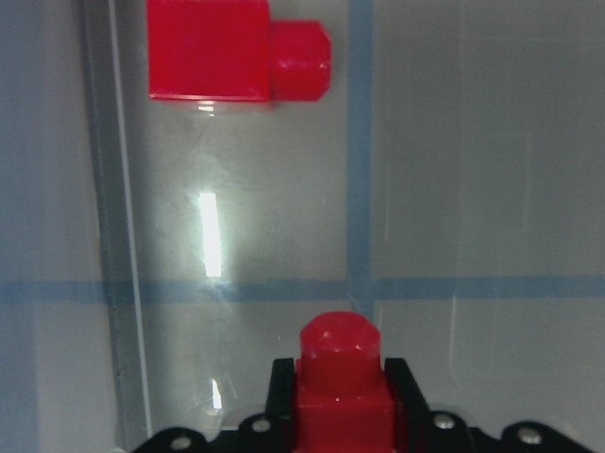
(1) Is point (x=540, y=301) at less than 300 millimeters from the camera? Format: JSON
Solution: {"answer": true}
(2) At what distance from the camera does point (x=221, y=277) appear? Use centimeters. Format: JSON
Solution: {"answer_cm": 18.1}
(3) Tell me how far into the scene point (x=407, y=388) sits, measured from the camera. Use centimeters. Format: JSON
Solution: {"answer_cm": 12.6}
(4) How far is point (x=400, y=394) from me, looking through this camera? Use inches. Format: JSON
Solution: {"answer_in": 4.9}
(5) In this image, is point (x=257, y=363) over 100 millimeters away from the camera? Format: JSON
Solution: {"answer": true}
